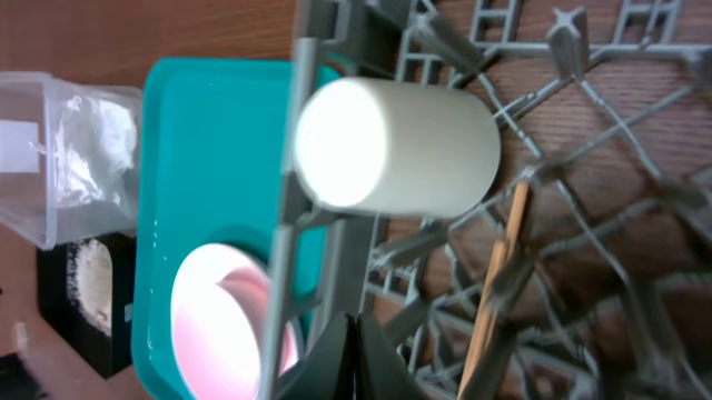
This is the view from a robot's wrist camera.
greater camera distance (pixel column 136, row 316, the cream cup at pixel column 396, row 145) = pixel column 136, row 316
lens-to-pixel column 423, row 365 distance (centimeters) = 25
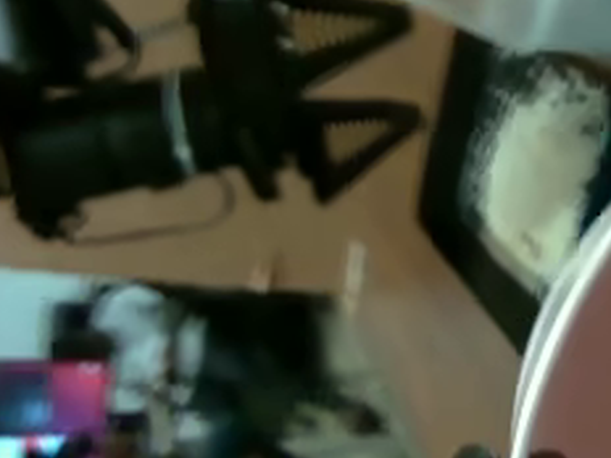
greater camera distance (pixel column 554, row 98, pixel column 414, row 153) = pixel column 414, row 153
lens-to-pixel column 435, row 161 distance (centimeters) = 78
